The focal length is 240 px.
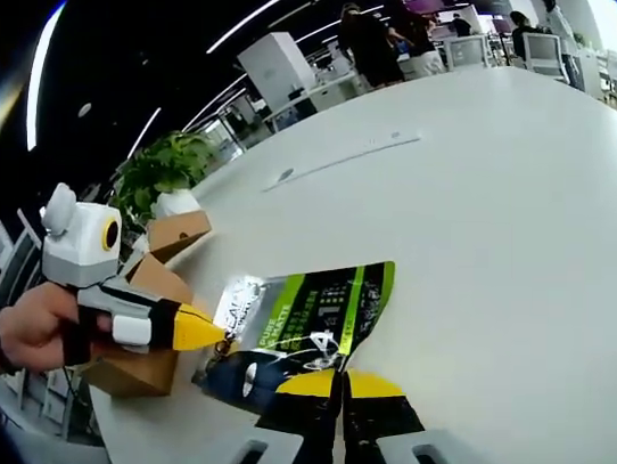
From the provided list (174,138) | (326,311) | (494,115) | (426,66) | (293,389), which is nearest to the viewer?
(293,389)

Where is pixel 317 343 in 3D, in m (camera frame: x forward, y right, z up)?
(0.139, 0.004, -0.069)

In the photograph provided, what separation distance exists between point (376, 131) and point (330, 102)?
2.82 m

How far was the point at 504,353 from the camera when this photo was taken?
79 mm

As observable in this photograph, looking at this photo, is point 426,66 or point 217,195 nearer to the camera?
point 217,195

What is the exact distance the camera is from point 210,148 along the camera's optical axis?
71.8 cm

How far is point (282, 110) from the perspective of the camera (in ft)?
11.45

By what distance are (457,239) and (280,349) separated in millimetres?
147

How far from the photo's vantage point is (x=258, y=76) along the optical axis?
15.297 feet

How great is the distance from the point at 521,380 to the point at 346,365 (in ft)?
0.33

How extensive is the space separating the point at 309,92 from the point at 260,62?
8.819ft

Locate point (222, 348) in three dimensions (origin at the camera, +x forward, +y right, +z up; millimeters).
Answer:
(176, -75, -94)

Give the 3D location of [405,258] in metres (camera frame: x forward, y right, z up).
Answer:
(0.164, 0.070, -0.018)

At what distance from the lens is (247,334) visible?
17.4 centimetres

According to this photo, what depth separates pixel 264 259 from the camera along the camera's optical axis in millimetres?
269

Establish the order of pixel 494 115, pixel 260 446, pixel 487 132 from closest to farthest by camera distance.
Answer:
pixel 260 446, pixel 487 132, pixel 494 115

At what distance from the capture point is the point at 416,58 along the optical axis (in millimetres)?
1843

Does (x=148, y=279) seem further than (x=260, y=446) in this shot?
Yes

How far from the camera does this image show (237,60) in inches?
180.54

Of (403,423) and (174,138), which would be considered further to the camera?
(174,138)

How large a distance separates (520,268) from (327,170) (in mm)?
304

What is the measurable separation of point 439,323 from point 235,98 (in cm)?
655.3

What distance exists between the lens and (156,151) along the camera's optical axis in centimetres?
58.2
